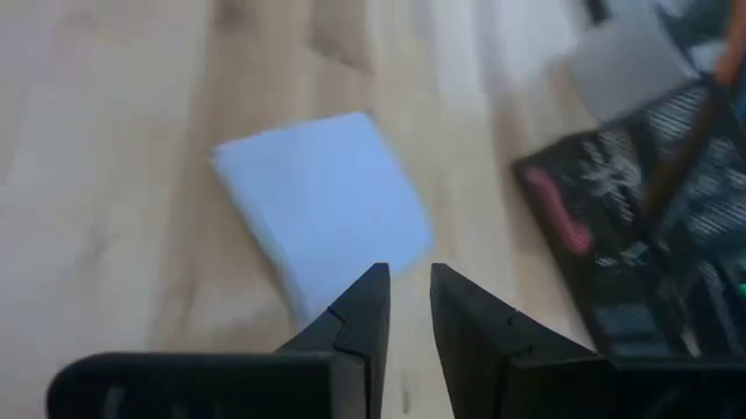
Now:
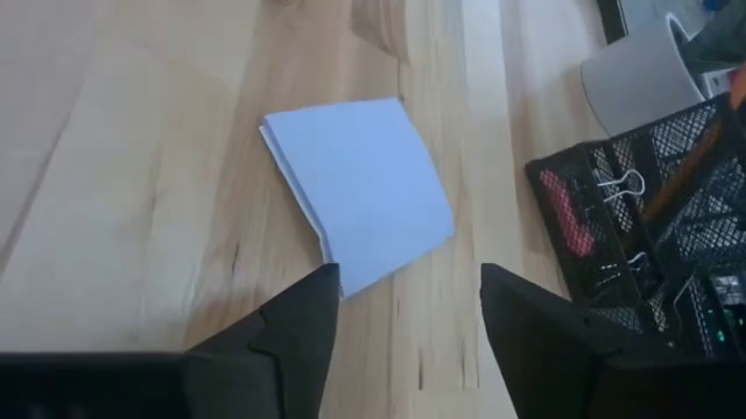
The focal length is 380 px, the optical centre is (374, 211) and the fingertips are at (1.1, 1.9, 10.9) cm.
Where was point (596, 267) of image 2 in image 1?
[594, 263]
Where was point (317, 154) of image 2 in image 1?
[275, 180]
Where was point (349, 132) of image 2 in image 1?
[310, 152]
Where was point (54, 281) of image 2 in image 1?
out of view
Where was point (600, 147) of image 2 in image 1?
[588, 139]
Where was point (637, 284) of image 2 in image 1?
[638, 277]
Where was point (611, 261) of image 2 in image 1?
[609, 255]
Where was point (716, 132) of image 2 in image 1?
[705, 111]
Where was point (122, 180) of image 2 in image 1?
[62, 232]
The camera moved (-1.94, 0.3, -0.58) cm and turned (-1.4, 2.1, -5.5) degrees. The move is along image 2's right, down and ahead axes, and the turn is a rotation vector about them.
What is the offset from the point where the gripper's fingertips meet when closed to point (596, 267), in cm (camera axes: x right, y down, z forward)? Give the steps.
In image 1: (594, 263)
Lens distortion: small
Without the rotation = (594, 263) rotated by (1.4, -2.1, 5.5) degrees = (570, 272)
Parallax in x = 570 - 596 = -26 px
Pixels from centre = 570 - 374 = 196 px
Depth = (focal length * move right - pixels from centre * move ahead) / parallax = (380 * (-1.94) - 196 * (-0.58)) / (-26) = (-737.2 - (-113.68)) / (-26) = -623.52 / (-26) = 24.0 cm
Right of the camera ≈ 14.2 cm
Down from the camera ≈ 3.6 cm
From the fingertips = (right, down, depth) - fingertips = (14.2, 3.6, 24.0) - (1.1, 1.9, 10.9) = (13.1, 1.7, 13.1) cm
Is that point where the fingertips would close? no
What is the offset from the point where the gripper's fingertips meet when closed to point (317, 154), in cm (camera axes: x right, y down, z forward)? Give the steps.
In image 1: (275, 180)
Lens distortion: small
Without the rotation = (275, 180) rotated by (1.4, -2.1, 5.5) degrees = (264, 160)
Parallax in x = 264 - 317 = -53 px
Pixels from centre = 264 - 374 = -110 px
Depth = (focal length * move right - pixels from centre * move ahead) / parallax = (380 * (-1.94) - (-110) * (-0.58)) / (-53) = (-737.2 - 63.8) / (-53) = -801 / (-53) = 15.1 cm
Right of the camera = (x - centre x) * depth / focal length = (317 - 374) * 15.1 / 380 = -2.3 cm
Down from the camera = (y - centre y) * depth / focal length = (154 - 211) * 15.1 / 380 = -2.3 cm
From the fingertips = (right, down, depth) - fingertips = (-2.3, -2.3, 15.1) - (1.1, 1.9, 10.9) = (-3.4, -4.2, 4.2) cm
Is that point where the fingertips would close? no
